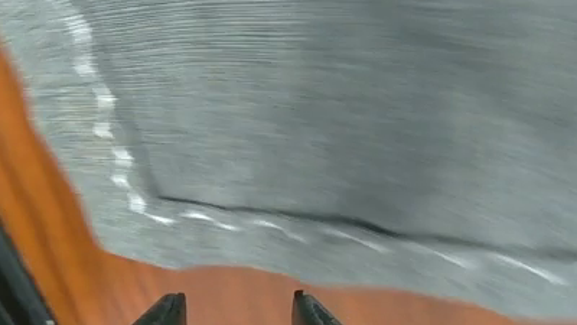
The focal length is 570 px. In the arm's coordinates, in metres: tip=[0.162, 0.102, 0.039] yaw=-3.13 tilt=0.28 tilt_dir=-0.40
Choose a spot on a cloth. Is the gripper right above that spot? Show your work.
Cloth: pixel (419, 85)
Where the gripper would land: (265, 222)
Offset right in the picture ≈ 0.036 m
Offset up in the picture ≈ 0.052 m
Picture right, in the arm's axes = (cos(yaw), sin(yaw)) = (cos(-3.13), sin(-3.13)) = (-1.000, -0.012)
Picture up, in the arm's axes = (-sin(yaw), cos(yaw)) = (0.012, -1.000)
Move = offset right · picture right + offset up · picture up = 0.036 · (-1.000, -0.012) + 0.052 · (0.012, -1.000) = (-0.035, -0.052) m
Goal = tip + move = (0.162, 0.102) + (-0.035, -0.052) = (0.127, 0.050) m
Distance to move = √((-0.035)² + (-0.052)²) = 0.063 m
Lined up (within 0.02 m)? 0.063 ≥ 0.02, so no
